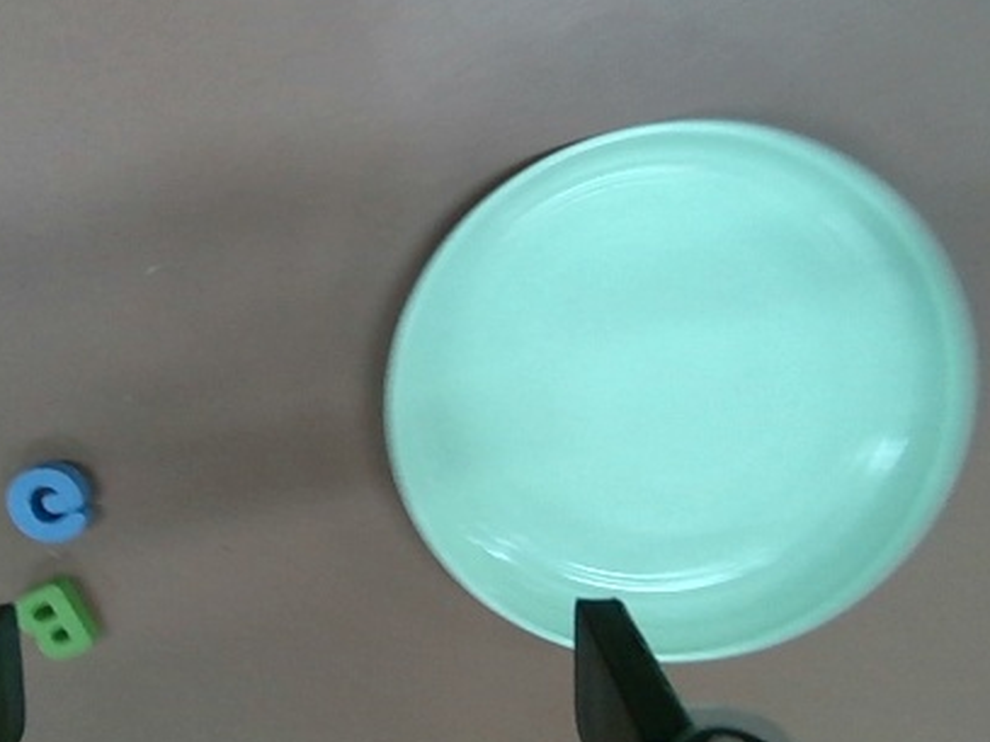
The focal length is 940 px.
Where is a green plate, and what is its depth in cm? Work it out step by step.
Position in the image: (680, 374)
Endpoints: (387, 390), (974, 390)
Size in pixels = 974 - 387 = 587 px
Physical size ≈ 20.0 cm
Depth = focal length * physical size / size in pixels = 940 * 20.0 / 587 = 32.0 cm
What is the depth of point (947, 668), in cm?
36.6
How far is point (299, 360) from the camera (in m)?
0.356
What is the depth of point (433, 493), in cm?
34.3
